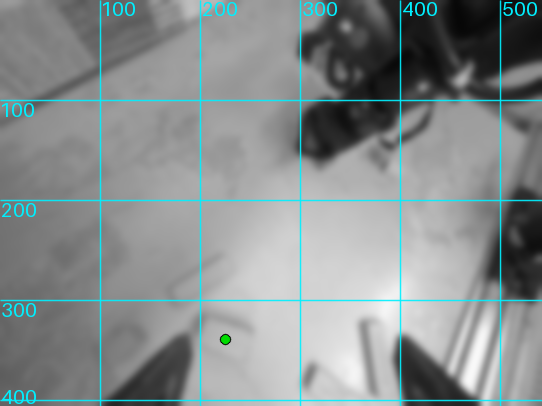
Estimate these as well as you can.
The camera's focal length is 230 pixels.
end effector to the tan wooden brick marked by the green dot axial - 10.3 centimeters
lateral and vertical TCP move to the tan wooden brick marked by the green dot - Left 7.5 centimeters, then down 16.6 centimeters
